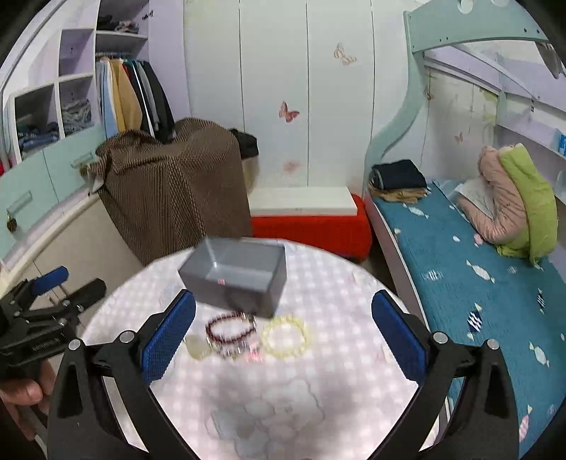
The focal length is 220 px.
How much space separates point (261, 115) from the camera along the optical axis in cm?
118.6

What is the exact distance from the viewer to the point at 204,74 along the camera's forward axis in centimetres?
102.6

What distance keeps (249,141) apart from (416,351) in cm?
122.2

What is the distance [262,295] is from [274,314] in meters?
0.055

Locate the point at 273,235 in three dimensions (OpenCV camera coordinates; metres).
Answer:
(-0.049, 0.028, 1.234)

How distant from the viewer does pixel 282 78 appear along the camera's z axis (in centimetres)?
104.6

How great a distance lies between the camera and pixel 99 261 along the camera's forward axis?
0.676 m

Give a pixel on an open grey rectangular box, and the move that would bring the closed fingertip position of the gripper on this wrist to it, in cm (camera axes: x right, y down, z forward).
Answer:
(235, 274), offset (-8.3, 4.1, 24.2)

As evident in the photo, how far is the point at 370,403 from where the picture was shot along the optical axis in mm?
178

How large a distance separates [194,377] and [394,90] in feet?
4.984

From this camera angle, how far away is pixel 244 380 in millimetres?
219

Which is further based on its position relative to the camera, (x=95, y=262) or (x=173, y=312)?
(x=95, y=262)

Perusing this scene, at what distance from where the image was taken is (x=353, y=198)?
136.4 cm

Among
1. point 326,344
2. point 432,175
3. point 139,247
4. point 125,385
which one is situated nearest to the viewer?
point 125,385

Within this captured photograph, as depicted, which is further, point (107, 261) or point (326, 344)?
point (107, 261)

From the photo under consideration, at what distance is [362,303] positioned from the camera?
0.306 m

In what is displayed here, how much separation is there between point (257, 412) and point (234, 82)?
1.426 metres

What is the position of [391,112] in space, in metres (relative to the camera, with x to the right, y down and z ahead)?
(0.666, -0.723, 1.083)
